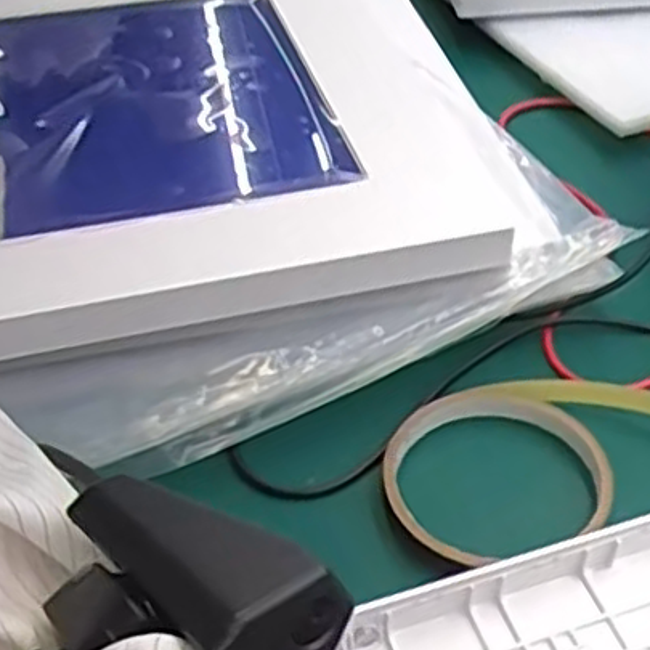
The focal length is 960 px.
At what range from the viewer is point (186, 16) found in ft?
1.81

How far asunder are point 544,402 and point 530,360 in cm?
3.6

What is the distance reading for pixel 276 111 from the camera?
0.47 m

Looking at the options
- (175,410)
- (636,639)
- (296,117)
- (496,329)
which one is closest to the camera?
(636,639)

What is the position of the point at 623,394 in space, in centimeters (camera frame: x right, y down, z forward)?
(12.0, 2.8, 38.2)

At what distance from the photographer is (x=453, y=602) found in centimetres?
30.1

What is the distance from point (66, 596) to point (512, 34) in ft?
1.64

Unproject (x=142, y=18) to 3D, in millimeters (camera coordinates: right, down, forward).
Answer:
(-99, -165, 543)

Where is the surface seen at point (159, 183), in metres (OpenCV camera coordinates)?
(-0.072, -0.061, 0.430)

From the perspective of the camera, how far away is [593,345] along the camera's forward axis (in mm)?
425

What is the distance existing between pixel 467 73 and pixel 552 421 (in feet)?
1.01

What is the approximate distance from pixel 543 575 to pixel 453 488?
65 millimetres

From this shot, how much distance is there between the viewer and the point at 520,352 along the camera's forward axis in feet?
1.37

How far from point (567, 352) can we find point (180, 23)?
0.923 feet

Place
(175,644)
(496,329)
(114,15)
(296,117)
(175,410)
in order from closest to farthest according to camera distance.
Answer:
(175,644) < (175,410) < (496,329) < (296,117) < (114,15)

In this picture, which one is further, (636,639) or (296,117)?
(296,117)

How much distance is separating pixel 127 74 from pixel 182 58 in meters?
0.03

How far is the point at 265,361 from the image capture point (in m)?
0.37

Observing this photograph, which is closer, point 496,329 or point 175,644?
point 175,644

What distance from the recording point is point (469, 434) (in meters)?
0.38

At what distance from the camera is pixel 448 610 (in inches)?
11.93

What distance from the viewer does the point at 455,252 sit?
394 mm

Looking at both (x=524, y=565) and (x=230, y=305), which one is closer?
(x=524, y=565)
